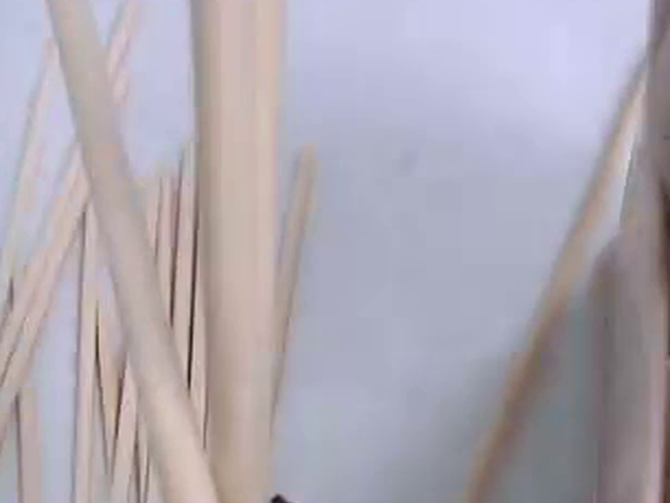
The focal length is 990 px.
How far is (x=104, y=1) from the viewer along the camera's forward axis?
387 millimetres

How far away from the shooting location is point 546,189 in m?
0.32

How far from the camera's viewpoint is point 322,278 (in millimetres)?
331

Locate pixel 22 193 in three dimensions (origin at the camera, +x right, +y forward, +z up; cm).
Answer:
(-11.7, 37.1, 2.2)

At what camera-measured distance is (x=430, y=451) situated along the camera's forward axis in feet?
1.00

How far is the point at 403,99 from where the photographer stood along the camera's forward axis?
34.4cm

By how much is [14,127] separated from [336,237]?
0.457 feet

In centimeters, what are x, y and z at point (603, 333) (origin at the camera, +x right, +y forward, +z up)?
(8.0, 30.0, -2.5)

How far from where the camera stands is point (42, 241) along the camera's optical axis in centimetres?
36.3

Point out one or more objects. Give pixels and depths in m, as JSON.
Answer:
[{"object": "loose chopsticks", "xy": [29, 453], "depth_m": 0.338}]

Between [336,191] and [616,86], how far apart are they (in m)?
0.10

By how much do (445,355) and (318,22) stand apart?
0.13 m

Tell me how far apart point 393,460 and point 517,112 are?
120 millimetres

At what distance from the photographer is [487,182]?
327mm

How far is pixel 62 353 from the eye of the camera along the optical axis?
34.9 centimetres
